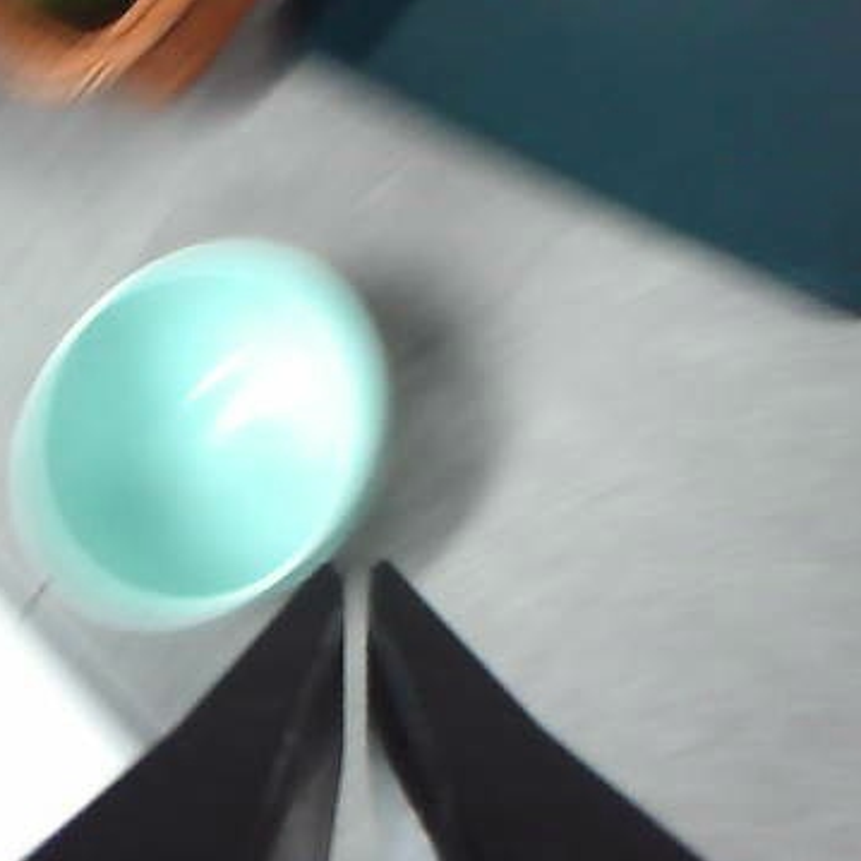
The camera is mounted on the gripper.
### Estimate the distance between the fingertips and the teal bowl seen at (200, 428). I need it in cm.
27.6 centimetres.

